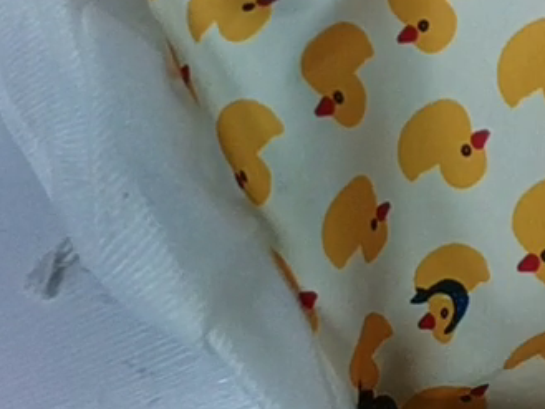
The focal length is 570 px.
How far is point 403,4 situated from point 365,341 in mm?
56

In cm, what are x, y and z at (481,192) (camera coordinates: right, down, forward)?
(3.3, -0.1, 8.7)

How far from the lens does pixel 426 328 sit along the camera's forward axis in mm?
91

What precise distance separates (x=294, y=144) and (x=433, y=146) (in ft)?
0.074

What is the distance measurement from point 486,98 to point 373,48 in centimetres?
2.0

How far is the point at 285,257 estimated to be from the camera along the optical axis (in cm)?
9.0

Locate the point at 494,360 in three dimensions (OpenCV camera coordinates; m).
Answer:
(0.036, 0.027, 0.088)

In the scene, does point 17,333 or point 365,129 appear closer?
point 365,129

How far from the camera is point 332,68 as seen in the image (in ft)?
0.293

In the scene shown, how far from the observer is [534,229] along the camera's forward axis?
0.275ft

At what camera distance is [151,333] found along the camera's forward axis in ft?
0.917

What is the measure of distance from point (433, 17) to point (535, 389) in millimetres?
66

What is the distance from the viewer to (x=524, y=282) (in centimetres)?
8.5

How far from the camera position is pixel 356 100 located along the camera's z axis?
9.0cm

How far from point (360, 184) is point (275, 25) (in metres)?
0.029

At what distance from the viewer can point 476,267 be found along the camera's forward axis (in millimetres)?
88

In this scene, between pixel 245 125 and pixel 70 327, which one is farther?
pixel 70 327

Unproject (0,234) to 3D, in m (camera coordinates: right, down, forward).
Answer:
(-0.166, 0.021, 0.323)

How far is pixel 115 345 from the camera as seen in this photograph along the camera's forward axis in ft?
0.932

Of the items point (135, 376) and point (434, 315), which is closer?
point (434, 315)

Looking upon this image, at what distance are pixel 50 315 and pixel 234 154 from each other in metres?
0.249
